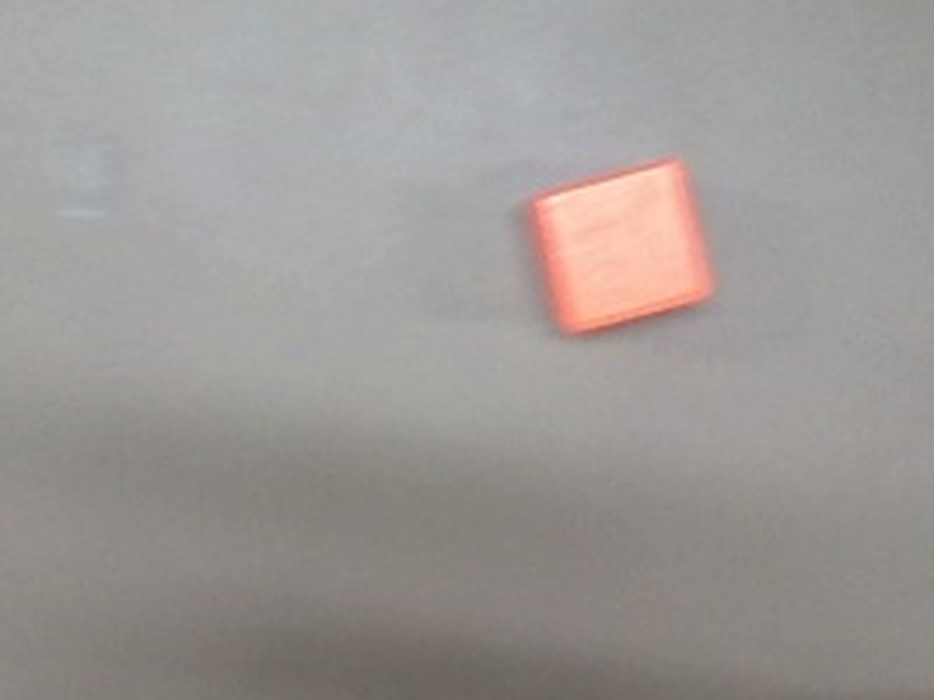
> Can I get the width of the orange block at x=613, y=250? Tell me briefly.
For the orange block at x=613, y=250, the width is 5.2 cm.
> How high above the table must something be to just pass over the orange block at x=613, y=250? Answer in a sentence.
Measured up from the table, the highest point of the orange block at x=613, y=250 is at 4.4 cm.
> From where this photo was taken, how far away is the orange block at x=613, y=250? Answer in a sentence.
From the viewpoint of this photo, the orange block at x=613, y=250 is 46.0 cm away.
